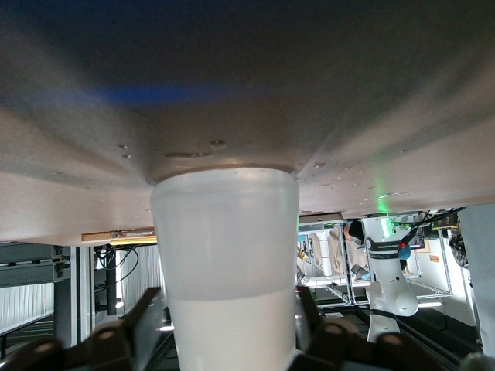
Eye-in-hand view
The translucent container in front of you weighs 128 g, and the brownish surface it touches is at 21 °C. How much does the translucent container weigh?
128 g
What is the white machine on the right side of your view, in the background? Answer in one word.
Robot
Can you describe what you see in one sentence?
A translucent whitish container is between dark gripper fingers against a brownish surface, with a workshop-like room in the background that appears upside down.
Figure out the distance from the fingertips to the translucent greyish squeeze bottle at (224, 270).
2.2 inches.
